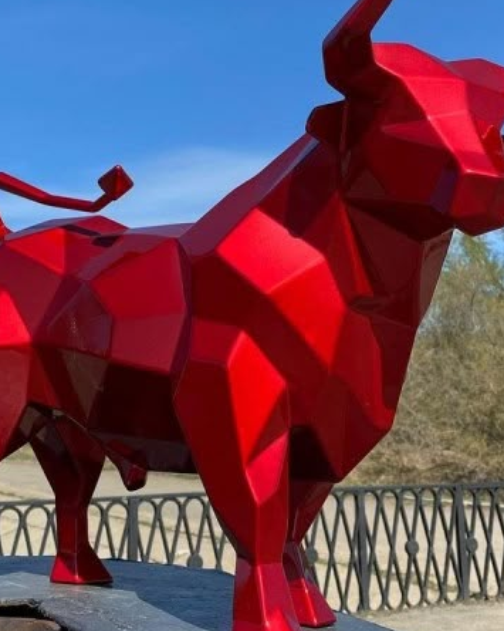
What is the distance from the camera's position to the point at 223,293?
8.64ft

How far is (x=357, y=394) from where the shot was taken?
8.84ft

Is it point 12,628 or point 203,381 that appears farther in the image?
point 12,628

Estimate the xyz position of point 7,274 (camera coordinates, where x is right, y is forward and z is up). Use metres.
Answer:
(-0.78, 3.31, 0.13)

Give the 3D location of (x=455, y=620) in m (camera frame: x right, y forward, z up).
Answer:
(1.82, 9.72, -2.71)

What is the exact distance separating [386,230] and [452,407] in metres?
18.4

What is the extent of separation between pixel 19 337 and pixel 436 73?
4.91ft

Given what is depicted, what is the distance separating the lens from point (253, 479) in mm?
2540

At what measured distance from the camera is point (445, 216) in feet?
8.05

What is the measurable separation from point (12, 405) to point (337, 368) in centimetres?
110

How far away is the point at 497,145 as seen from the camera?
8.04 ft

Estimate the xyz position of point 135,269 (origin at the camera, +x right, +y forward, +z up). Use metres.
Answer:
(-0.34, 3.00, 0.13)

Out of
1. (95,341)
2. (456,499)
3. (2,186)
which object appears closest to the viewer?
(95,341)

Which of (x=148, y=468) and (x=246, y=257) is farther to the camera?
(x=148, y=468)

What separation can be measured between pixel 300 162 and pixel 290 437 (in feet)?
2.32

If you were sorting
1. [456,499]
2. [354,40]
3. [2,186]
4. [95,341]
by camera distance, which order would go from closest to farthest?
[354,40]
[95,341]
[2,186]
[456,499]

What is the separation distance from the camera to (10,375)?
3.19 metres

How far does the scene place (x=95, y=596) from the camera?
350 cm

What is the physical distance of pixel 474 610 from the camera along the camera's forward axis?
10.2 m

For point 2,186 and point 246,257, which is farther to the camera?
point 2,186

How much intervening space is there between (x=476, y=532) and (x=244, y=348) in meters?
13.9

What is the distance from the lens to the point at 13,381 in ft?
10.5

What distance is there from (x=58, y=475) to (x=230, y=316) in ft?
4.46
